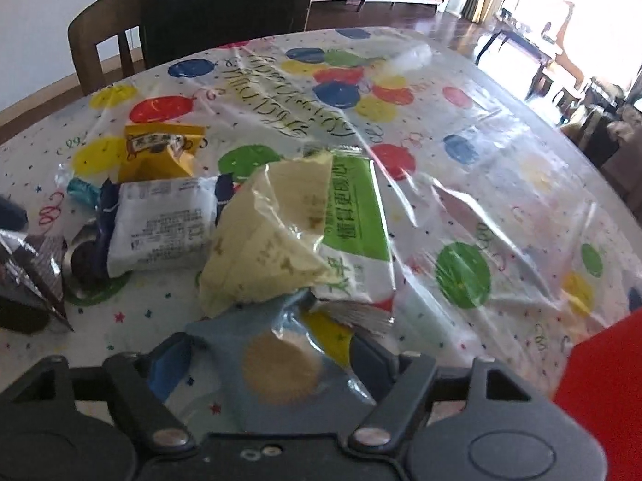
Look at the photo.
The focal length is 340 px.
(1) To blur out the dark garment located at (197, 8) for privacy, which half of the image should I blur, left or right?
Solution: left
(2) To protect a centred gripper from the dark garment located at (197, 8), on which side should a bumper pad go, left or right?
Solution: left
